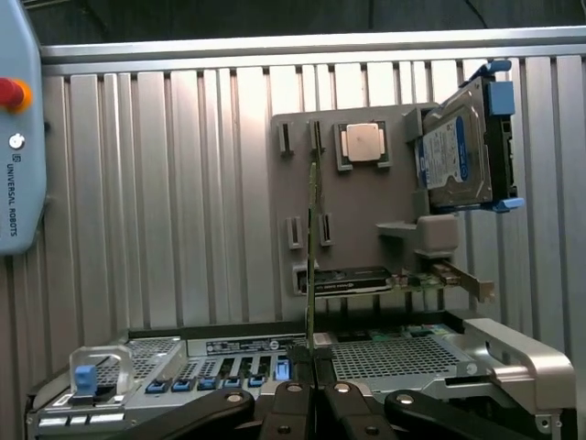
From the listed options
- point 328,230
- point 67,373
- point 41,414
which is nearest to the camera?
point 41,414

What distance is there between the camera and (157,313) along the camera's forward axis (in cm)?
43.0

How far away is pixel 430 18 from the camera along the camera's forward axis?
1.312m

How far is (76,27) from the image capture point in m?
1.261

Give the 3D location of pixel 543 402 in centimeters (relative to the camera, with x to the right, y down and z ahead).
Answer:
(19.1, 13.6, 27.2)

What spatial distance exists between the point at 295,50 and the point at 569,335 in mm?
492

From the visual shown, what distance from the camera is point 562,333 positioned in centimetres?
44.7

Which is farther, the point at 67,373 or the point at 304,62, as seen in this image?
the point at 304,62

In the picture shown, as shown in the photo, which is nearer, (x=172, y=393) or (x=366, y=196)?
(x=172, y=393)

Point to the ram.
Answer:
(313, 239)

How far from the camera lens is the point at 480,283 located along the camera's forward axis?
12.43 inches

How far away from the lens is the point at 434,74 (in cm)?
44.1

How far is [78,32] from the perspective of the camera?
1.260 meters

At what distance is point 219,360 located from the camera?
37.7cm

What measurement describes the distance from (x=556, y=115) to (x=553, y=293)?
223 millimetres

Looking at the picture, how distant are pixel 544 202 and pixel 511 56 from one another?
0.186 metres

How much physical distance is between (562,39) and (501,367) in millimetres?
420

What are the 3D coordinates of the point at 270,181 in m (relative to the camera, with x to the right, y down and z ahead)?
(-0.026, -0.051, 0.433)
